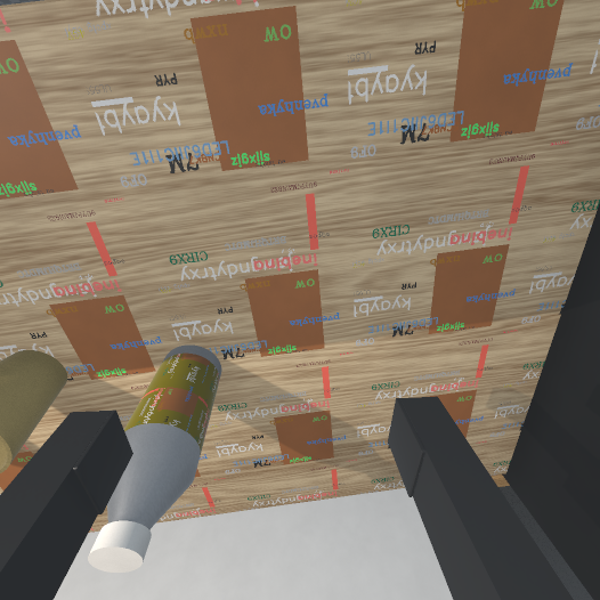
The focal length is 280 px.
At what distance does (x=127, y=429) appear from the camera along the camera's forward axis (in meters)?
0.21

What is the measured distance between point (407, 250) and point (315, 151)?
0.13 meters

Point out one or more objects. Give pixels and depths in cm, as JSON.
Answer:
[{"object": "bottle", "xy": [159, 455], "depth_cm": 19.5}, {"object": "cup", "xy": [13, 405], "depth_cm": 23.9}]

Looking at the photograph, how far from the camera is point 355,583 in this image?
2.028ft

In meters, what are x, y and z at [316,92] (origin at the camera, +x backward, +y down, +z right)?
(-0.218, -0.158, 0.013)

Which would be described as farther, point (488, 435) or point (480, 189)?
point (488, 435)

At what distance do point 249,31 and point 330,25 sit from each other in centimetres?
5.7

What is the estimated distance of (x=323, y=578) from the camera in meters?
0.63

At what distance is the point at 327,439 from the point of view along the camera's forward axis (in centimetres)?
38.7

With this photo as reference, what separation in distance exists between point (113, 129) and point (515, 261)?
0.38 m

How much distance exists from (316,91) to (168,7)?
111mm

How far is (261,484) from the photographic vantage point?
0.42m

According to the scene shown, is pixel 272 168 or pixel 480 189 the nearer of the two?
pixel 272 168

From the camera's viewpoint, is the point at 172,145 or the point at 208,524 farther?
the point at 208,524

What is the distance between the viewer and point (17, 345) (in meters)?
0.29

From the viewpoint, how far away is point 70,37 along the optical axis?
193mm

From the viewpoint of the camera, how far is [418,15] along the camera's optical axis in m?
0.20

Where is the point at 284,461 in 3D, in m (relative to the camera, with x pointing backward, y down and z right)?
(-0.400, 0.229, -0.022)
